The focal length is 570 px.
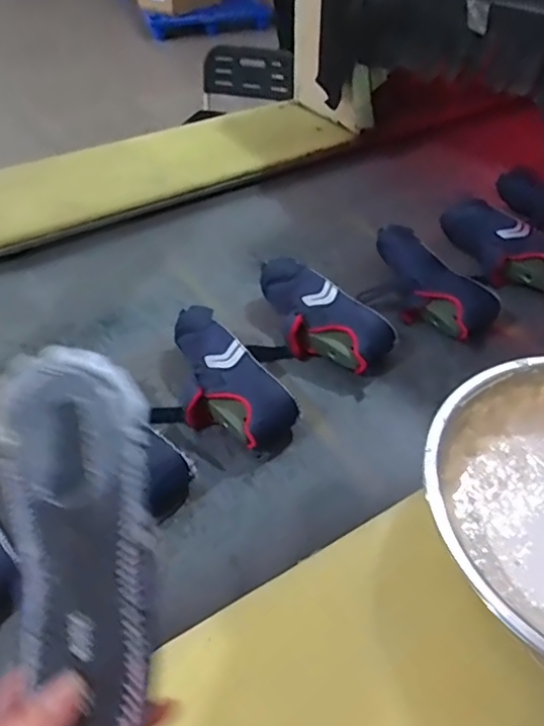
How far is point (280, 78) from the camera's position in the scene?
223.1cm

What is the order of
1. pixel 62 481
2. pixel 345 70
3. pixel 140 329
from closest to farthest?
1. pixel 62 481
2. pixel 140 329
3. pixel 345 70

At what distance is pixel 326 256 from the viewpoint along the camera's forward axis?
103.9 centimetres

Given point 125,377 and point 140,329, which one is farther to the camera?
point 140,329

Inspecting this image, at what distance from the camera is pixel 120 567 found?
0.317 meters

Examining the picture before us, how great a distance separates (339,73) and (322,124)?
13.2 cm

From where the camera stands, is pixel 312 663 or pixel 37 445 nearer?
pixel 37 445

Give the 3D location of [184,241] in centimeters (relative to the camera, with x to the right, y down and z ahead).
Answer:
(-16.5, -23.0, 106.9)

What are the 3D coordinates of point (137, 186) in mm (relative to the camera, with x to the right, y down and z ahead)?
(-264, -344, 1107)

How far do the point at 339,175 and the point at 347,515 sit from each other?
3.573ft

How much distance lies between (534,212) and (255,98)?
61.54 inches

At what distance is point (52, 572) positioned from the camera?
0.313 m

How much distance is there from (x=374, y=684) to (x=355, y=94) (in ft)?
3.798

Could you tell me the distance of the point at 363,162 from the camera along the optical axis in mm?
1417

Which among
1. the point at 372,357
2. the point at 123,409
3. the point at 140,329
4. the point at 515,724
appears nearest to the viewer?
the point at 123,409

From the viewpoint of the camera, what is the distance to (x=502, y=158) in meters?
1.142

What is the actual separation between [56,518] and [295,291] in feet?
1.891

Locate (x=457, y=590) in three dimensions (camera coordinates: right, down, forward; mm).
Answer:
(156, 191, 478)

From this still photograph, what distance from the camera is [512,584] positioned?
0.488m

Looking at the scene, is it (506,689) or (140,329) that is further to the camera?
(140,329)

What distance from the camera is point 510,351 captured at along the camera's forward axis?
0.844 meters

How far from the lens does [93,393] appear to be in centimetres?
37.3

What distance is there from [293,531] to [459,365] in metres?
0.359
